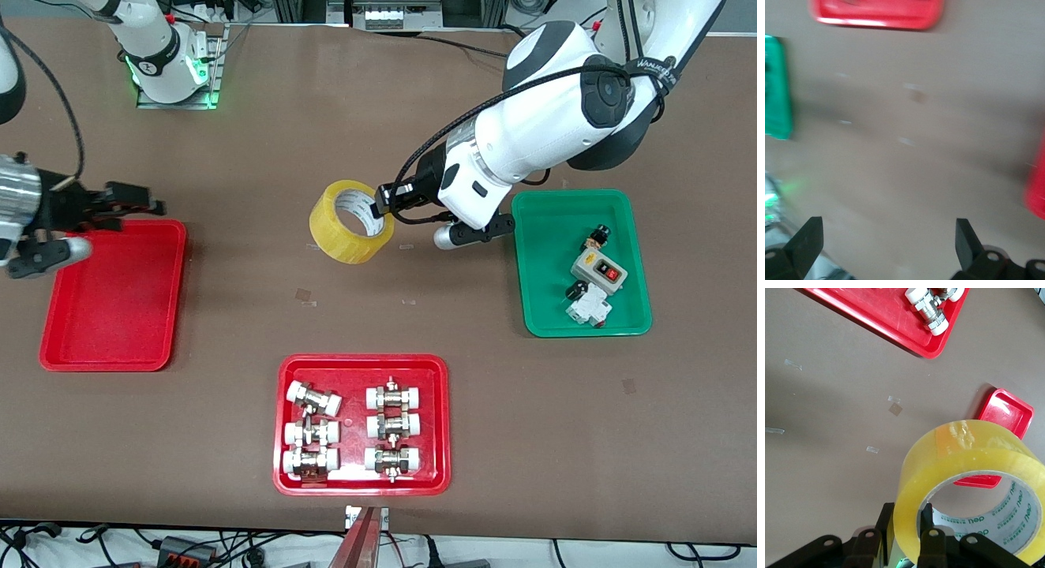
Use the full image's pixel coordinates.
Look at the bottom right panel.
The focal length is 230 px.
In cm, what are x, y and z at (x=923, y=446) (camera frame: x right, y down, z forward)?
(1.3, 1.3, 15.5)

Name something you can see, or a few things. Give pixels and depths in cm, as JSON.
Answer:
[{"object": "tape", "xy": [978, 463], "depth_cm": 12.7}]

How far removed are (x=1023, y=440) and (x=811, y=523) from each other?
0.807 meters

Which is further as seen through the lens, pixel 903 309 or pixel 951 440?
pixel 903 309

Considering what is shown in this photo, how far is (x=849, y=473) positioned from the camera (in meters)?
0.556

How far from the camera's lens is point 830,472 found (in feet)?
1.740

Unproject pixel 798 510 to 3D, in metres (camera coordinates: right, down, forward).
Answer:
(-0.240, 0.188, 0.529)

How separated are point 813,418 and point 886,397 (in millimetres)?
162

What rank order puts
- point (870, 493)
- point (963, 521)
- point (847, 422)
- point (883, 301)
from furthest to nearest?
point (870, 493) → point (847, 422) → point (883, 301) → point (963, 521)

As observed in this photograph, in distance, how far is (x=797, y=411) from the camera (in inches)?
17.66

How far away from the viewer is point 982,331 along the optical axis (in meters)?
0.587

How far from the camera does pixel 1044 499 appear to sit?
0.432 feet

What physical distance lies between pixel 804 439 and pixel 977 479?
1.916 feet

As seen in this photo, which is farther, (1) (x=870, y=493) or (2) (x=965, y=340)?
(1) (x=870, y=493)

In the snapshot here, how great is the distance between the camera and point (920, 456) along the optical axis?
14.8 cm

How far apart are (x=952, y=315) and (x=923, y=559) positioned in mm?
513

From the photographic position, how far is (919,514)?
143mm

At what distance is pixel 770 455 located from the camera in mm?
454
